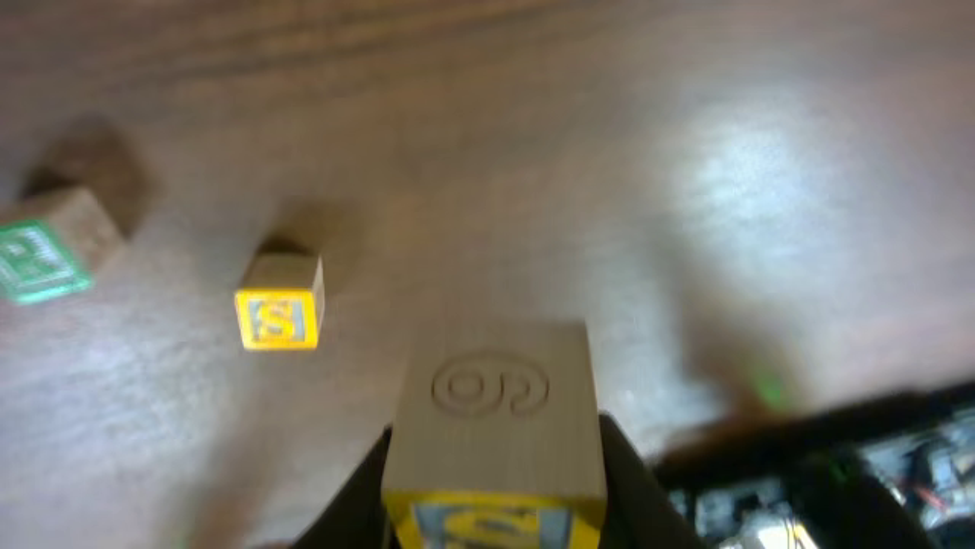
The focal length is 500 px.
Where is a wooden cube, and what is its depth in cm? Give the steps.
Position in the image: (492, 478)
Opposite edges: (392, 436), (599, 436)
Span in the image = 599 − 392 = 207 px
Real span ≈ 2.8 cm
Depth = focal length × real span / span in the image = 500 × 2.8 / 207 = 6.8 cm
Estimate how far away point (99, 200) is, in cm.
20.4
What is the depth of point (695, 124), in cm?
22.9
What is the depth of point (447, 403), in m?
0.071
